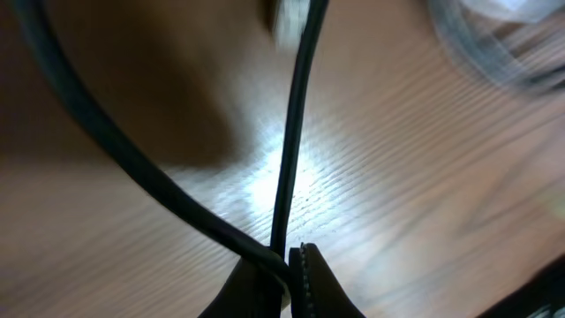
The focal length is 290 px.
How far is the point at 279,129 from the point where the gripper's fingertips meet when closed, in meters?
0.05

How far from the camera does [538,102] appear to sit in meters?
0.16

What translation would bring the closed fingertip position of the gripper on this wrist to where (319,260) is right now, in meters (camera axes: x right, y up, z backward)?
(0.011, 0.005, 0.015)

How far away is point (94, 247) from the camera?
109 millimetres

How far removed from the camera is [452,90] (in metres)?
0.13

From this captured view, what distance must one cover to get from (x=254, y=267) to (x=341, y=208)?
0.08m

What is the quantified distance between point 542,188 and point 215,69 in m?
0.24

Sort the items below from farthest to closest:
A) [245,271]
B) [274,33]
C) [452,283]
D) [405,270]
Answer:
[452,283]
[405,270]
[274,33]
[245,271]

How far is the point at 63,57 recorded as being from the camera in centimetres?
8.1

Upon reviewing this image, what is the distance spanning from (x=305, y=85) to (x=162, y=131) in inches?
2.11

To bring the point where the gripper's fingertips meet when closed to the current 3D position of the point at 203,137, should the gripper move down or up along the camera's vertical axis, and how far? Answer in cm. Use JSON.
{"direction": "up", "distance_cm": 4.2}

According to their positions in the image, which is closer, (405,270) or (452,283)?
(405,270)

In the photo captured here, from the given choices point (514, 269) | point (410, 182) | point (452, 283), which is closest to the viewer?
point (410, 182)

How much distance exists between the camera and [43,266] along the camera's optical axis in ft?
0.34

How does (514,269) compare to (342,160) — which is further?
(514,269)

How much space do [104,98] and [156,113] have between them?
0.01m

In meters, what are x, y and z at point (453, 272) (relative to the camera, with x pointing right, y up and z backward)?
(0.130, -0.087, -0.220)

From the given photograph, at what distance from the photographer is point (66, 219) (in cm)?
10.0

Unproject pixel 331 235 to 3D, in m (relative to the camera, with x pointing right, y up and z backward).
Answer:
(0.025, -0.040, -0.152)

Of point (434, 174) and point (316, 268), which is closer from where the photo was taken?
point (316, 268)

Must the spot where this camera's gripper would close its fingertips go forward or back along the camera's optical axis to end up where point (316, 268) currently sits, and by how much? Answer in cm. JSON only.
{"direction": "back", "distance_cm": 2.0}

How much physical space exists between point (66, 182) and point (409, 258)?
7.50 inches

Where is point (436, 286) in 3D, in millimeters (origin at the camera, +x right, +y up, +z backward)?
(118, -99, -221)

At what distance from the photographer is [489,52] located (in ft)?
0.43

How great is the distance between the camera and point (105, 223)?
10.6cm

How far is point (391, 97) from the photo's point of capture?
12.3cm
